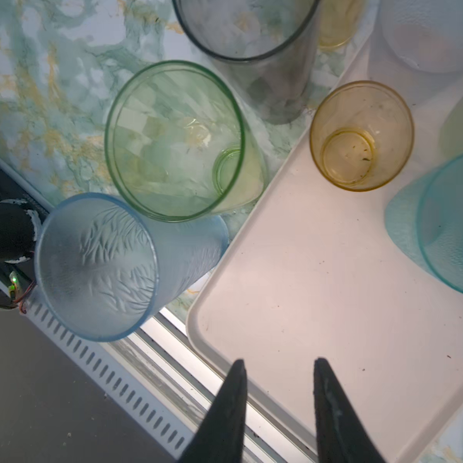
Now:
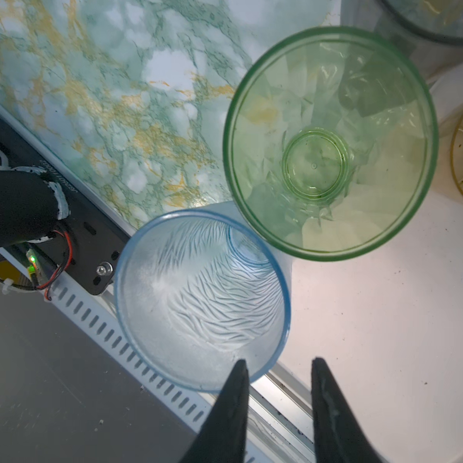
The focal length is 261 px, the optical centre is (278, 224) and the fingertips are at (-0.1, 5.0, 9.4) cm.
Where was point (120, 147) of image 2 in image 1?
[86, 177]
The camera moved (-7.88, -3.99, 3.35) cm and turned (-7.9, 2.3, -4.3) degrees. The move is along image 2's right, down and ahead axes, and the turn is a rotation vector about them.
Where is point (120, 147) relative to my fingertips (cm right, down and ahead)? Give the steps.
In image 1: (86, 177)
Lens distortion: small
Corrected for the turn = (86, 177) rotated by (7.9, -2.3, 4.3) degrees = (67, 121)
Parallax in x = 67 - 120 = -53 px
Pixels from centre = 67 - 278 = -211 px
Depth = (focal length · move right - pixels from centre · move ahead) / parallax = (261 · (-7.88) - (-211) · 3.35) / (-53) = (-2056.68 - (-706.85)) / (-53) = -1349.83 / (-53) = 25.5 cm
Right of the camera ≈ -15.6 cm
Down from the camera ≈ -7.1 cm
From the fingertips = (right, down, depth) - fingertips = (-15.6, -7.1, 25.5) - (-0.1, 5.0, 9.4) = (-15.5, -12.1, 16.1) cm
Between the fingers? no
